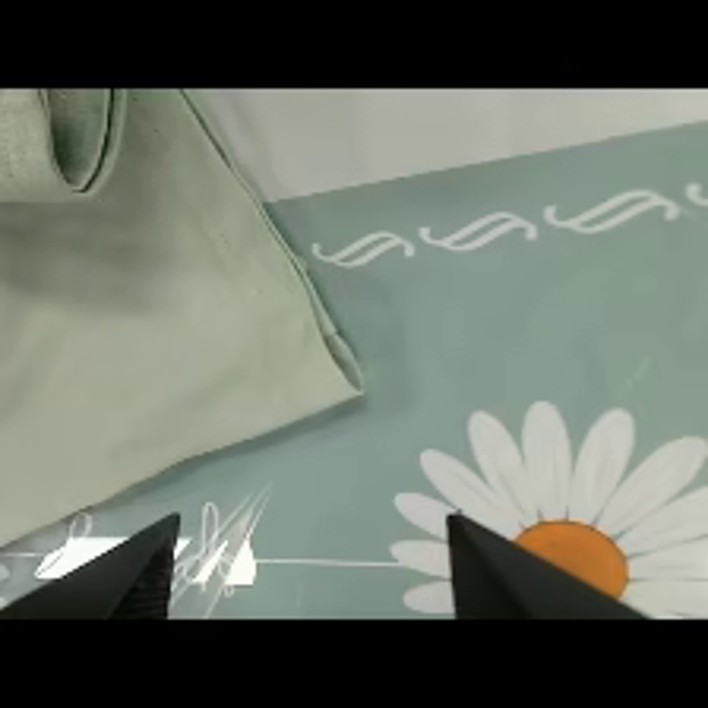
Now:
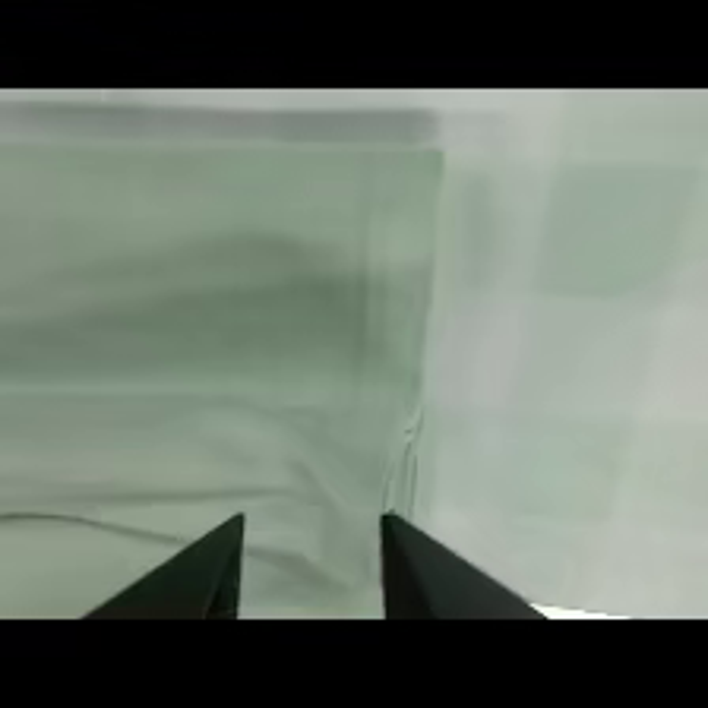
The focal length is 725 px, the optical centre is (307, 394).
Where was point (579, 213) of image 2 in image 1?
out of view
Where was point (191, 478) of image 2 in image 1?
out of view
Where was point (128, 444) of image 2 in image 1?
out of view
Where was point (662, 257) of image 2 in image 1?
out of view
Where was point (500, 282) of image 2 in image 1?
out of view
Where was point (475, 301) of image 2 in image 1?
out of view
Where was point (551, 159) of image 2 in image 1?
out of view
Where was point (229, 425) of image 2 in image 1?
out of view
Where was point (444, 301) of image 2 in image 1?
out of view
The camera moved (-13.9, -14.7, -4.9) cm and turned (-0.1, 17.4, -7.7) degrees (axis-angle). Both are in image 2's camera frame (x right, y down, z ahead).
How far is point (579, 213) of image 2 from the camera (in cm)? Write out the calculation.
Same point in image 1: out of view, so can't triangulate
Depth ≈ 20.6 cm
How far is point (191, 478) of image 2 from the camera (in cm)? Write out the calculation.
Same point in image 1: out of view, so can't triangulate
Depth ≈ 25.8 cm
